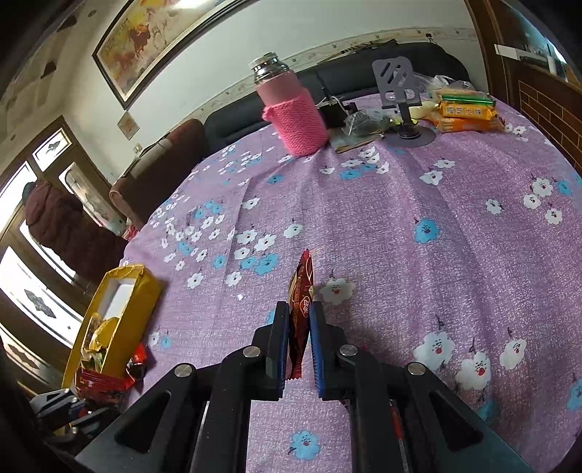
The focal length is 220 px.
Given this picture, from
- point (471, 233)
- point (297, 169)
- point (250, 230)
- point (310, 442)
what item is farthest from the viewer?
point (297, 169)

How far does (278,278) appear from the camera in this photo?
0.206 meters

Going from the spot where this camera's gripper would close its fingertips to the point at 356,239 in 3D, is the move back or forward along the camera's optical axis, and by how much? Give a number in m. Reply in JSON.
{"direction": "forward", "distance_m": 0.064}

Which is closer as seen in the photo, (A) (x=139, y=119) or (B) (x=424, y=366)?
(B) (x=424, y=366)

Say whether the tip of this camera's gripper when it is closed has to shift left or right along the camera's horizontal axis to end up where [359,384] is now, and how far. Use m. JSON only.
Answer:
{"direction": "right", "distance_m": 0.019}

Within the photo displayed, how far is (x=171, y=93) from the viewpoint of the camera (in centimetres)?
140.0

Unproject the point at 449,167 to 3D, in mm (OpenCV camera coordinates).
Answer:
(167, -90, 192)

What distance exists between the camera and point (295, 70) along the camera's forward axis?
46.39 inches

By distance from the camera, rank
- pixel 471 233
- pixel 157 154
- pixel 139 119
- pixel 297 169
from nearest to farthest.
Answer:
pixel 471 233
pixel 297 169
pixel 157 154
pixel 139 119

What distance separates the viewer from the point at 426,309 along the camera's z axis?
121 mm

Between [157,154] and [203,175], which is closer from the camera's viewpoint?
[203,175]

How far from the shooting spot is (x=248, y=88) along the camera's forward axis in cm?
133.9

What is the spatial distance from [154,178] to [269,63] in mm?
1377

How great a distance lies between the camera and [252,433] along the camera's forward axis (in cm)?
11.9

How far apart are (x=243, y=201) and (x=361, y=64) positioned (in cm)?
125.1

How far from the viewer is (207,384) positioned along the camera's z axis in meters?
0.066

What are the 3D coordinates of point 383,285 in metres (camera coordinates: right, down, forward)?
(0.064, 0.026, 0.154)

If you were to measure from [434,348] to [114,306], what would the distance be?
1.651 feet

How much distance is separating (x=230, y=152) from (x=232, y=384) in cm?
64.1

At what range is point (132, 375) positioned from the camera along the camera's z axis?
18.1cm

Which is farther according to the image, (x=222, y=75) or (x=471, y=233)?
(x=222, y=75)

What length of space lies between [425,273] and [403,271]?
22mm

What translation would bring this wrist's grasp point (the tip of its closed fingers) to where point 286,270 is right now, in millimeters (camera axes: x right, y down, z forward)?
(-11, -17, 78)

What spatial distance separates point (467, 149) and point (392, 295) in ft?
0.709

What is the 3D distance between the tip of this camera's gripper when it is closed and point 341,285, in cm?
5.5

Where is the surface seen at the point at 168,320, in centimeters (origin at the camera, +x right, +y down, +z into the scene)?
(-16.0, 8.7, 23.5)

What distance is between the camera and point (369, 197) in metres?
0.218
